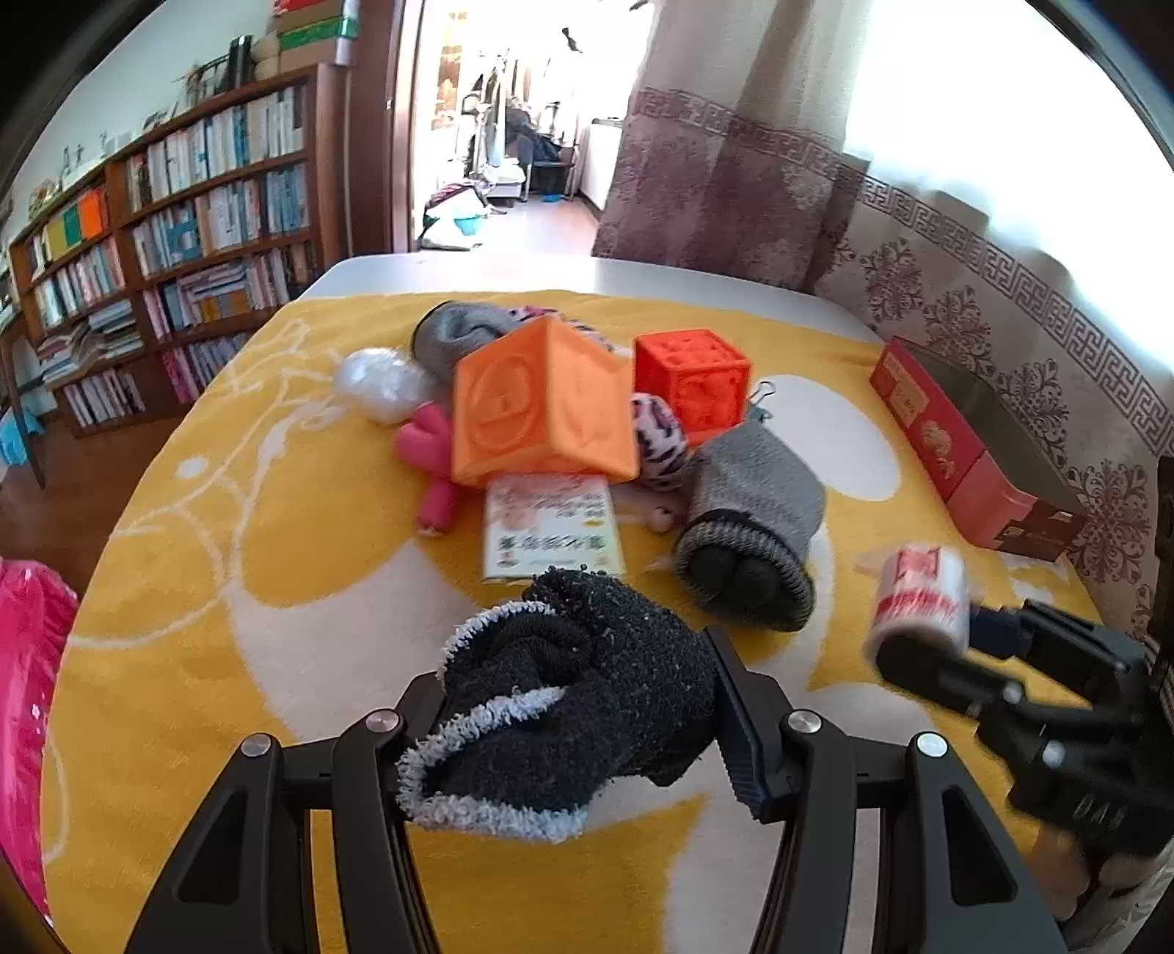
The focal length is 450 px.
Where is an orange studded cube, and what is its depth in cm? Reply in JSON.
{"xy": [540, 398], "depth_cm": 14.7}
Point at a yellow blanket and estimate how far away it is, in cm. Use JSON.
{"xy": [266, 588], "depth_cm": 15.9}
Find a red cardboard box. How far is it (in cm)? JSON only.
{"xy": [943, 419], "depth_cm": 28.2}
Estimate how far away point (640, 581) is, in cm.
19.4
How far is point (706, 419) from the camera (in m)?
0.248
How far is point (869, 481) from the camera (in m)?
0.277
